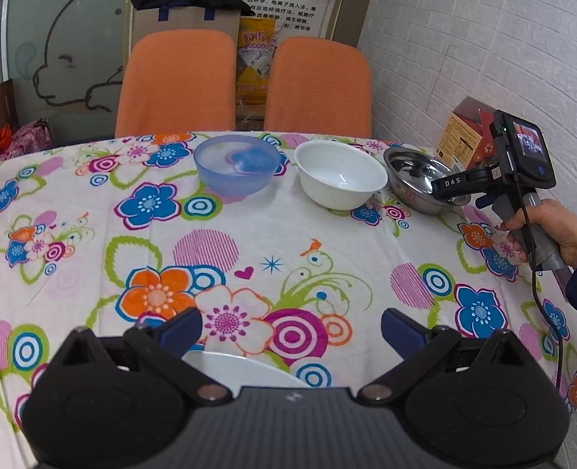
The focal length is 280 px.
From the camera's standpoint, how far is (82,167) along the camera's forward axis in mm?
322

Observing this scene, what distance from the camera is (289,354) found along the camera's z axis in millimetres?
199

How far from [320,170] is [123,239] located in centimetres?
25.9

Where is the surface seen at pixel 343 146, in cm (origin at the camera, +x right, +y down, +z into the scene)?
(7.4, -11.9, 36.2)

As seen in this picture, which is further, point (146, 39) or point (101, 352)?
point (146, 39)

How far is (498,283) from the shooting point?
29.0 cm

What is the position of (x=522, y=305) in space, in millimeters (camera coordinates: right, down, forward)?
(311, 93, 267)

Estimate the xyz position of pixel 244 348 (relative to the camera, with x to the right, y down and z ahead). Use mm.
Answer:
(-33, 85, 197)

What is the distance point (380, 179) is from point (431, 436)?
0.317 meters

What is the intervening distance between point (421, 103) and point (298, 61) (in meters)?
0.441

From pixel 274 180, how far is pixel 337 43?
729mm

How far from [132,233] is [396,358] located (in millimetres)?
275

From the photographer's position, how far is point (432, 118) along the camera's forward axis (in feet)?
2.564

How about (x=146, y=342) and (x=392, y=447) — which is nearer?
(x=392, y=447)

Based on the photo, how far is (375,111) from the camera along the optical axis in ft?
3.568

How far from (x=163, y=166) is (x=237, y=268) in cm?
19.8

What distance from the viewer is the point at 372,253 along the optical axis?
0.961 feet

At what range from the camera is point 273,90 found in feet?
2.590

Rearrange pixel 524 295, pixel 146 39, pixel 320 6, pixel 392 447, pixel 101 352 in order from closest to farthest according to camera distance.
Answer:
pixel 392 447, pixel 101 352, pixel 524 295, pixel 146 39, pixel 320 6

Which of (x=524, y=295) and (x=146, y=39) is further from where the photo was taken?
(x=146, y=39)

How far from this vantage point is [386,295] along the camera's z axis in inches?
10.02

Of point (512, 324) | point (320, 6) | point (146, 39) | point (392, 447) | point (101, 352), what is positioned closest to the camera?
point (392, 447)

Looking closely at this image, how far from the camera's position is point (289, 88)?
80.0 cm
